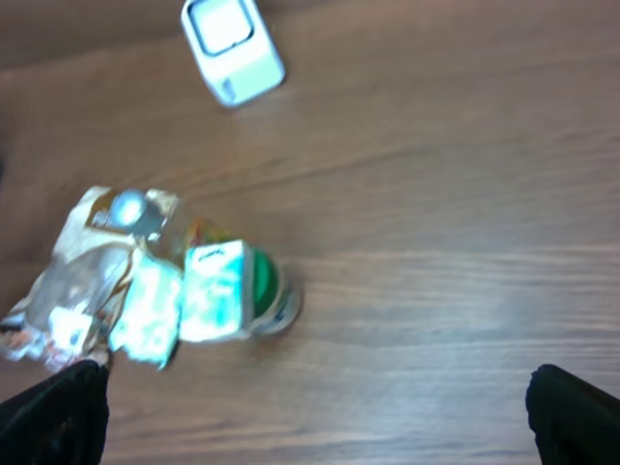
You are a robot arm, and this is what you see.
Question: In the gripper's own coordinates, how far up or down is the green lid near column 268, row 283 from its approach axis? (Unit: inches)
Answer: down: 4.4 in

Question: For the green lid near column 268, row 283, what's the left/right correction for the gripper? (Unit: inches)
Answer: left: 2.0 in

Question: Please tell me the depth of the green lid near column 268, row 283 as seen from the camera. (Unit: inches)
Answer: 13.6 in

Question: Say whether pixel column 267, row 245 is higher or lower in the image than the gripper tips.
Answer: higher

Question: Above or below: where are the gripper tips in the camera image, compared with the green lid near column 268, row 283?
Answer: below

